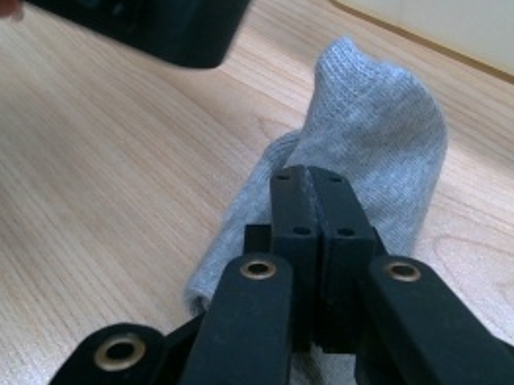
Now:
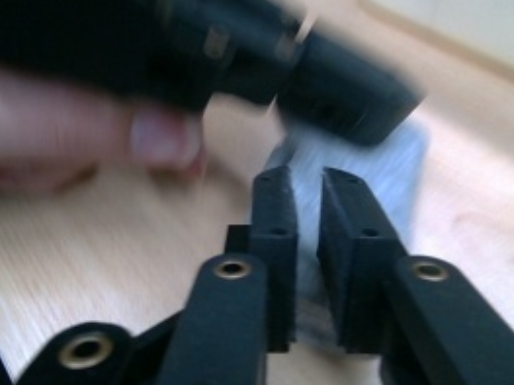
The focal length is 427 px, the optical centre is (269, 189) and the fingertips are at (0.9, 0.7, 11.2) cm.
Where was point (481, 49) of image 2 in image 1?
[457, 43]
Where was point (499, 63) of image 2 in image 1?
[477, 57]
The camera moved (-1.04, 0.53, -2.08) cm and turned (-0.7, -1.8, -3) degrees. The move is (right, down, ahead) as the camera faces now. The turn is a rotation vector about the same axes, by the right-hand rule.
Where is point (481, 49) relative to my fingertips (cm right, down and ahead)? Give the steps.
In image 1: (457, 43)
Lens distortion: small
Without the rotation = (457, 43) rotated by (0.7, 1.8, 3) degrees = (482, 46)
Parallax in y = 46 - 49 = -3 px, too small to triangulate
Depth ≈ 18.9 cm
Right of the camera = (x - centre x) × depth / focal length = (481 - 269) × 18.9 / 427 = 9.4 cm
Down from the camera = (y - centre y) × depth / focal length = (49 - 189) × 18.9 / 427 = -6.2 cm
Offset = (right, down, depth) - fingertips = (9.4, -6.2, 18.9) - (0.9, 0.7, 11.2) = (8.5, -6.9, 7.7) cm
Would the fingertips close on that exact spot? no
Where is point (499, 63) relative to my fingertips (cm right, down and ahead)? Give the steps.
In image 1: (477, 57)
Lens distortion: small
Without the rotation = (477, 57) rotated by (0.7, 1.8, 3) degrees = (502, 61)
Parallax in x = 502 - 499 = 3 px, too small to triangulate
Depth ≈ 18.7 cm
Right of the camera ≈ 10.2 cm
Down from the camera ≈ -5.6 cm
Offset = (right, down, depth) - fingertips = (10.2, -5.6, 18.7) - (0.9, 0.7, 11.2) = (9.3, -6.3, 7.5) cm
Would the fingertips close on that exact spot? no
